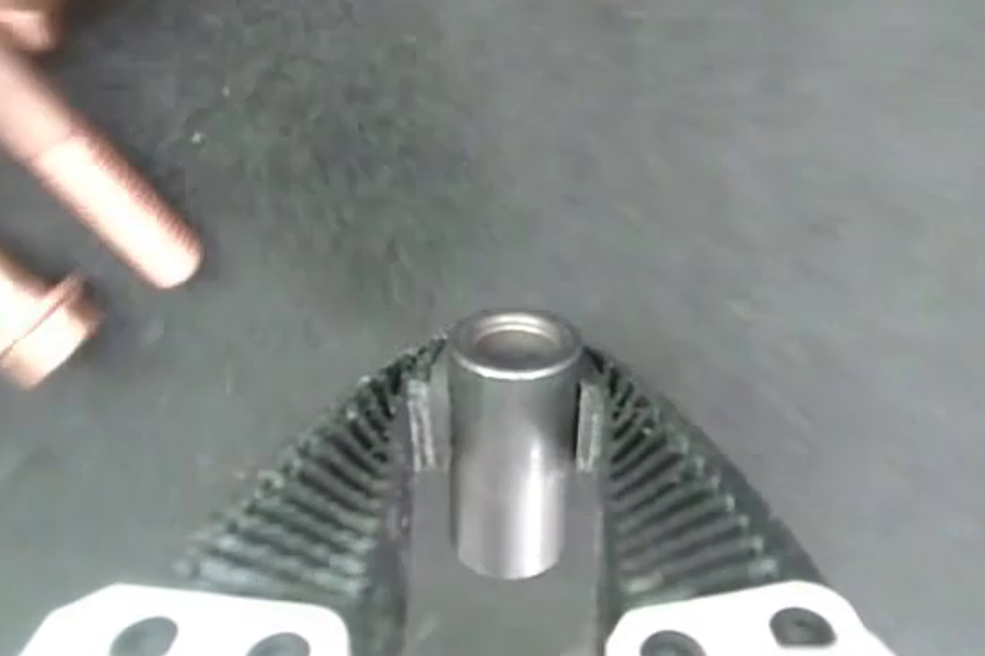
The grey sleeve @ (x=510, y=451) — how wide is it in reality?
about 1.8 centimeters
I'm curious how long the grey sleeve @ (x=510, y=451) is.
about 4.2 centimeters
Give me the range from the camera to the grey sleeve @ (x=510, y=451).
about 11.5 centimeters
